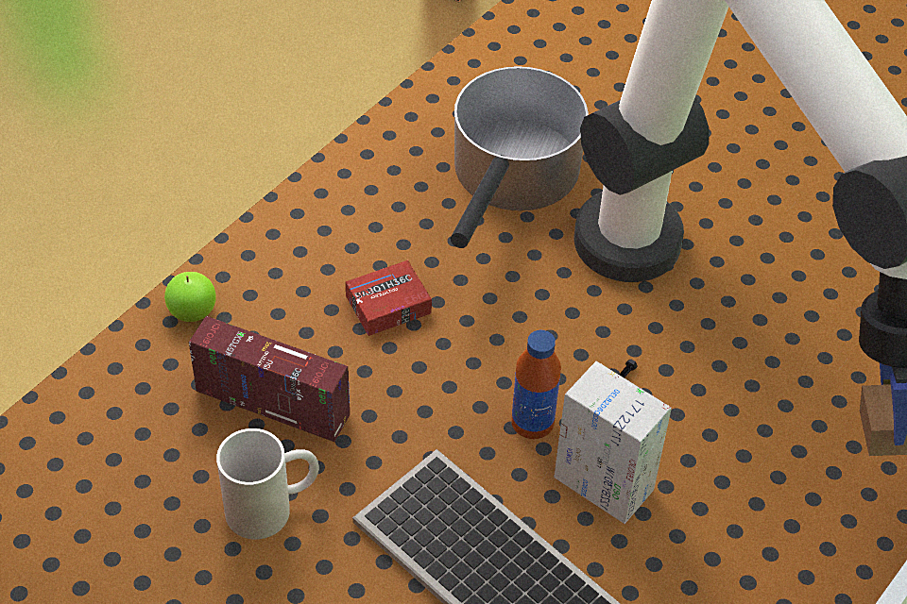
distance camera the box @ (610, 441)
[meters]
about 1.76 m

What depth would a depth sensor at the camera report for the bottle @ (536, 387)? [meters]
about 1.84 m

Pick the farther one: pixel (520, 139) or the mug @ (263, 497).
pixel (520, 139)

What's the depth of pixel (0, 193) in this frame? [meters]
about 3.16 m

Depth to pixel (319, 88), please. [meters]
about 3.37 m

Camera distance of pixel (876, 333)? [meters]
about 1.68 m

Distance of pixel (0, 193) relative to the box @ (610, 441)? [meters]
about 1.77 m

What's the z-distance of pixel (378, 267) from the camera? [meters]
about 2.07 m

